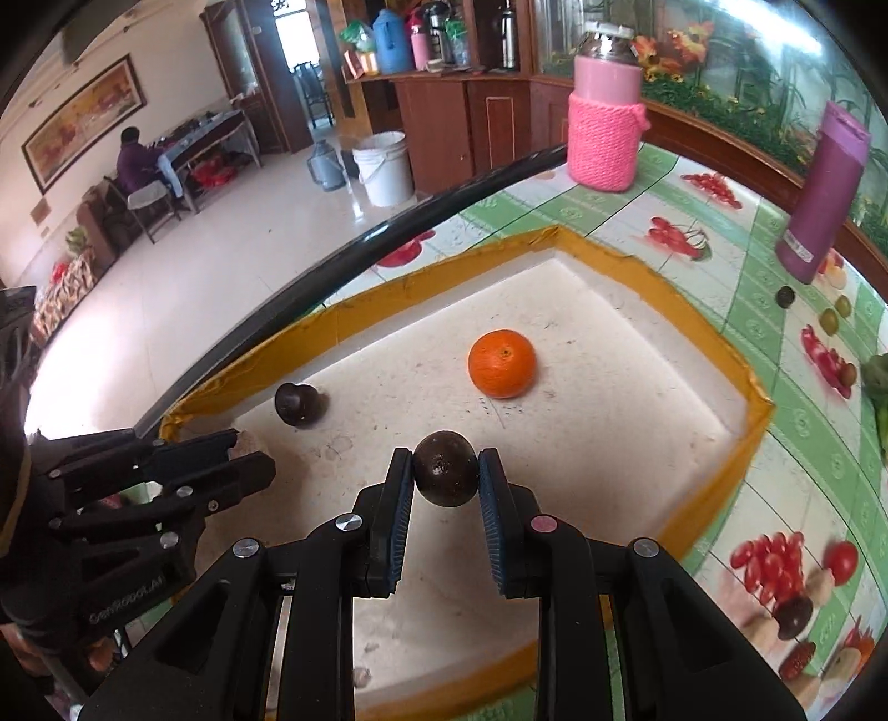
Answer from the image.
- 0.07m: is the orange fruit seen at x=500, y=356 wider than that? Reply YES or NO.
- NO
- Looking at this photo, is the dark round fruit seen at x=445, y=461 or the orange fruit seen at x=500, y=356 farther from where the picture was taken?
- The orange fruit is deeper.
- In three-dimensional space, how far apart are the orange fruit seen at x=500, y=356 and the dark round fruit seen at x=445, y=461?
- Around 6.9cm, point to point.
